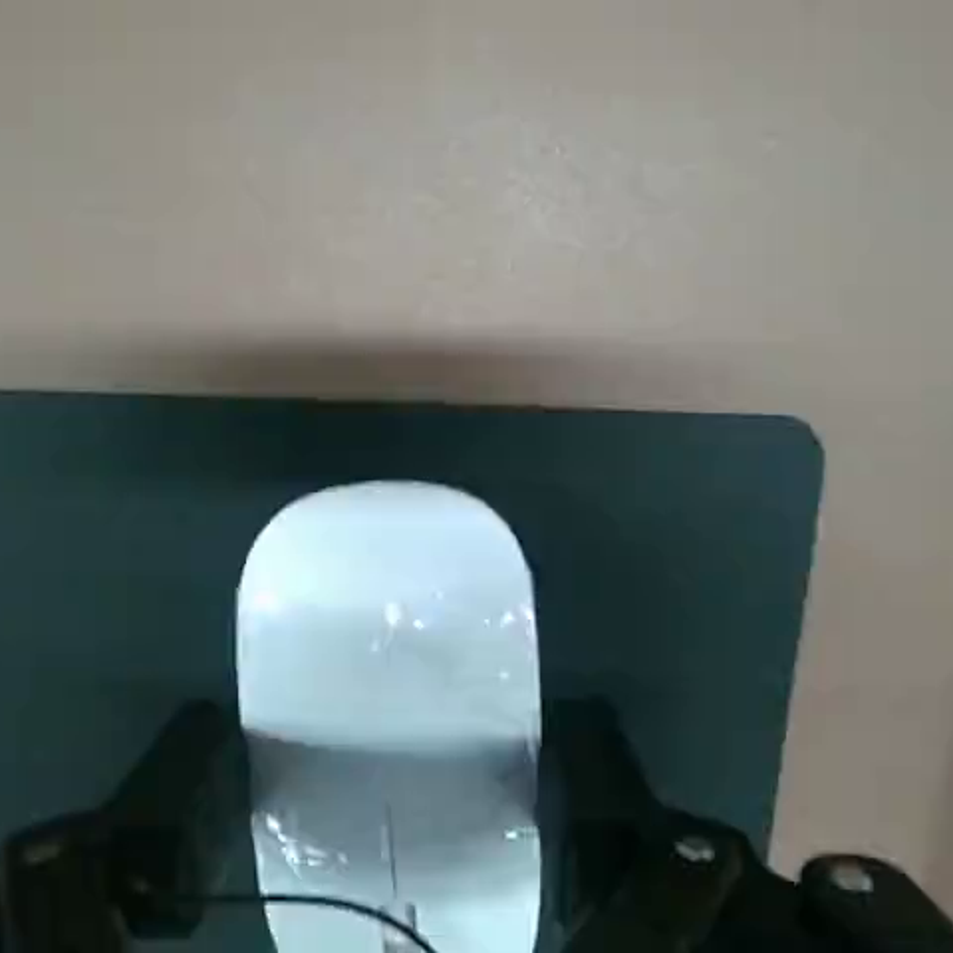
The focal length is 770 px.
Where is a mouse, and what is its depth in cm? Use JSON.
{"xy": [388, 618], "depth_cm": 13.4}
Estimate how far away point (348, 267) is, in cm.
16.5
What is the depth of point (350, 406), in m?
0.170
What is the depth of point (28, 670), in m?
0.183
